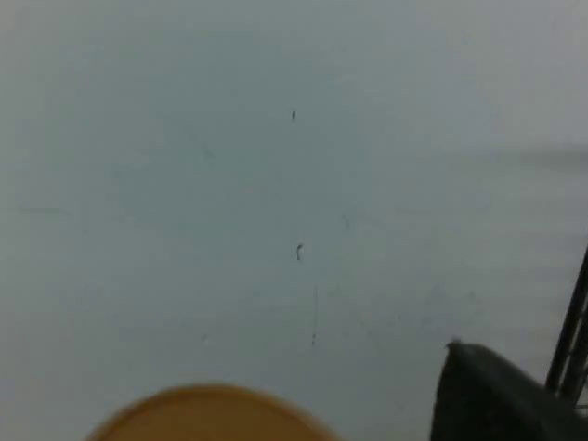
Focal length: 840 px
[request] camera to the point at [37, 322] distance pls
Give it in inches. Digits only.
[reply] 10.1
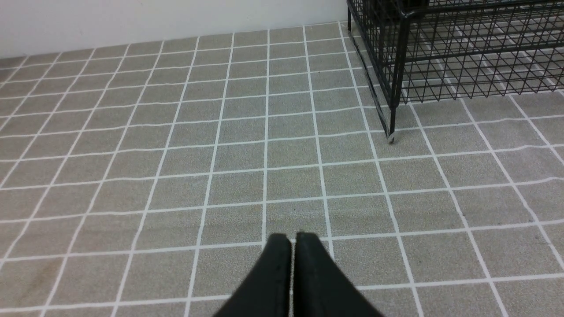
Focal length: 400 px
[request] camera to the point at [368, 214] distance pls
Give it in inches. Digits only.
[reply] 11.8
